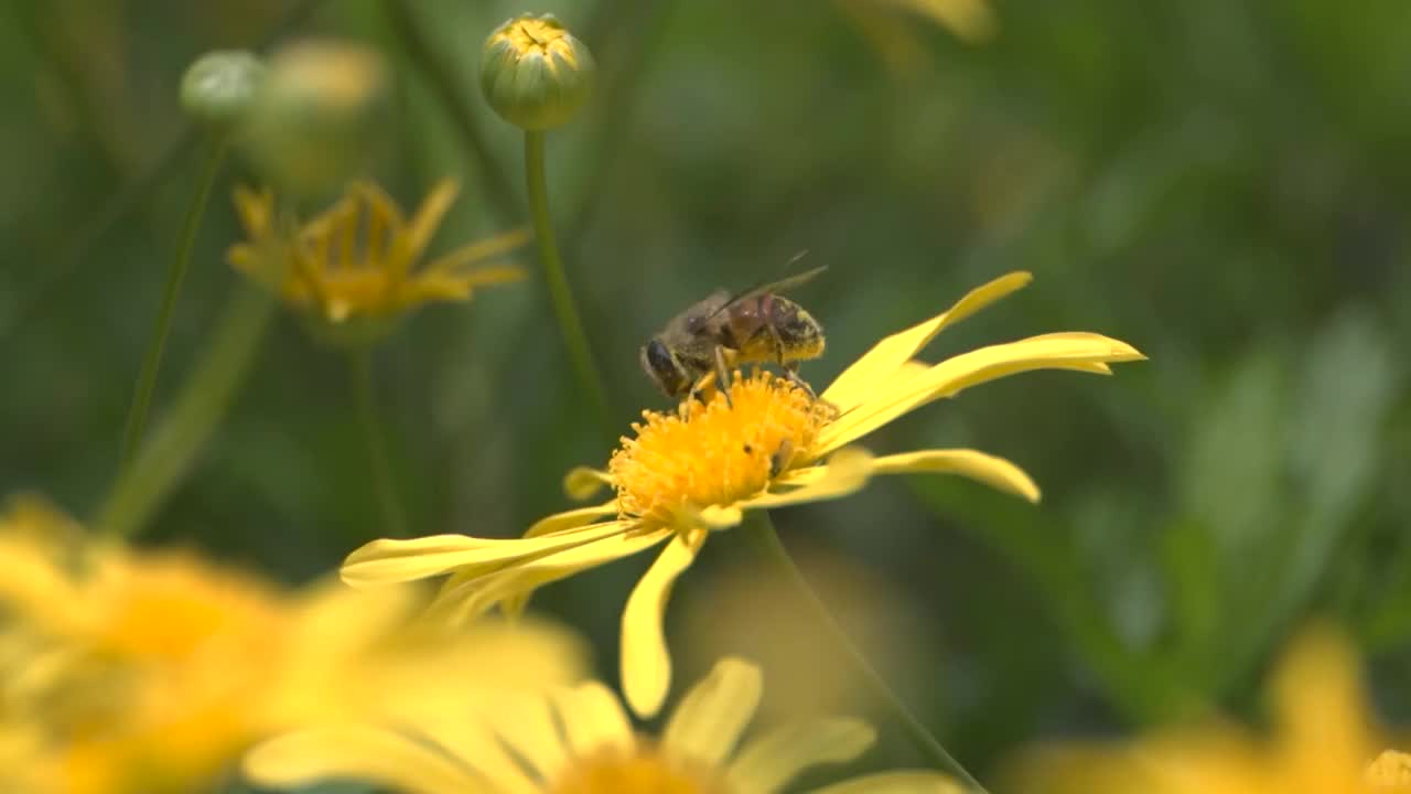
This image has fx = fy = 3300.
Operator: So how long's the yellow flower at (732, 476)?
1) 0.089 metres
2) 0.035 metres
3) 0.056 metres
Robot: 3) 0.056 metres
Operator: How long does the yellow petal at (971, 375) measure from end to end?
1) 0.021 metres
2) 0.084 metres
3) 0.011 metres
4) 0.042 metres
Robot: 1) 0.021 metres
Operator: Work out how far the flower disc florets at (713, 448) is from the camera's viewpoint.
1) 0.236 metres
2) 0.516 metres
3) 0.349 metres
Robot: 1) 0.236 metres
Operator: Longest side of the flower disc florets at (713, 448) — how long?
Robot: 0.016 metres
